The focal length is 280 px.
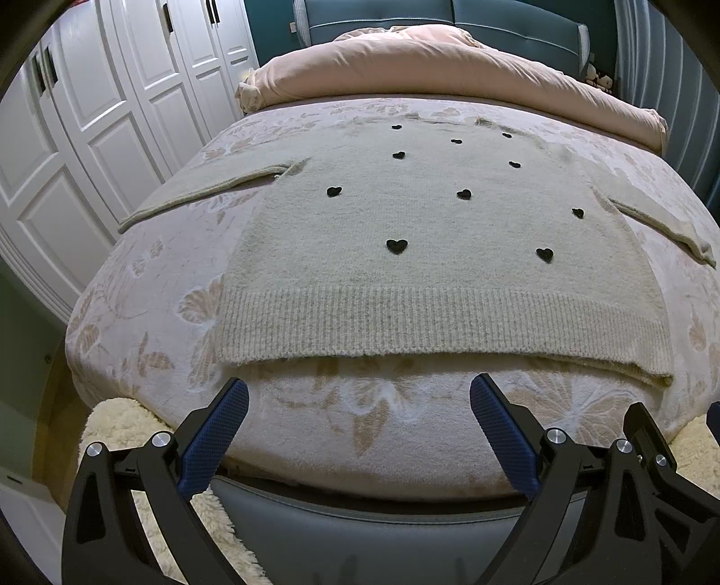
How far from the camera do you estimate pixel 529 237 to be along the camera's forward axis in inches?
10.54

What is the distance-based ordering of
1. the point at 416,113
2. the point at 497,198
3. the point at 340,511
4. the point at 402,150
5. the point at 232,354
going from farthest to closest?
1. the point at 416,113
2. the point at 402,150
3. the point at 497,198
4. the point at 232,354
5. the point at 340,511

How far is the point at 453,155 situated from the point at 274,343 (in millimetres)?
392

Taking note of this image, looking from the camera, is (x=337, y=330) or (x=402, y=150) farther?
(x=402, y=150)

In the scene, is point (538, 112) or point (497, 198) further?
point (538, 112)

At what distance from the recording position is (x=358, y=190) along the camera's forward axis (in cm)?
34.1

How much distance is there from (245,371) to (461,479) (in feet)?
0.595

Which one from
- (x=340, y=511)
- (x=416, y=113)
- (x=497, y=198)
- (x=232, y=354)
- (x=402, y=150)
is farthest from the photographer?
(x=416, y=113)

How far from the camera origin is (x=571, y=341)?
190 mm

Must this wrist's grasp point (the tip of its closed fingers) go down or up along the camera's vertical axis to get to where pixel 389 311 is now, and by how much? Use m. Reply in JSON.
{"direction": "up", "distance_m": 0.028}

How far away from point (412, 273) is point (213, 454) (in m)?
0.215

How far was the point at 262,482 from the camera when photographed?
0.186 meters

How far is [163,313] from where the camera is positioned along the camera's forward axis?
0.813 feet

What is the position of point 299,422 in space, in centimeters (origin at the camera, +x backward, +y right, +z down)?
(-18.2, -4.3, 8.5)

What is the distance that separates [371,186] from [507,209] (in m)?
0.178

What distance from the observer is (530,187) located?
0.329 meters

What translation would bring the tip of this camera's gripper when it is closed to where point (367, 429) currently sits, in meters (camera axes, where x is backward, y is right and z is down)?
(-0.046, 0.005, 0.052)

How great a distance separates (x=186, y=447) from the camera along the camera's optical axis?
62 millimetres

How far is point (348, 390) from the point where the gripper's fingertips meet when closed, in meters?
0.069

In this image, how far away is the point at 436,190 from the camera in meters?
0.329

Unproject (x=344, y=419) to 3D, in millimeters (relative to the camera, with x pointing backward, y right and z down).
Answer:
(-181, -11, 81)

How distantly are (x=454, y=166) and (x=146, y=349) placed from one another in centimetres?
47.1

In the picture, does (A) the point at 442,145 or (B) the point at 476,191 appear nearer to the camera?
(B) the point at 476,191

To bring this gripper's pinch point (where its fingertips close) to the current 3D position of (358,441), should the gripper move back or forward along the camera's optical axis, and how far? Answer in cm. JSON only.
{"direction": "forward", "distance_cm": 4.2}

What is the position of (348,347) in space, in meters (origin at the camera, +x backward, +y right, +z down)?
(-0.211, -0.009, 0.034)

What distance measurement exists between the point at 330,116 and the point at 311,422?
0.651 metres

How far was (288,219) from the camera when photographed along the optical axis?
31.6 centimetres
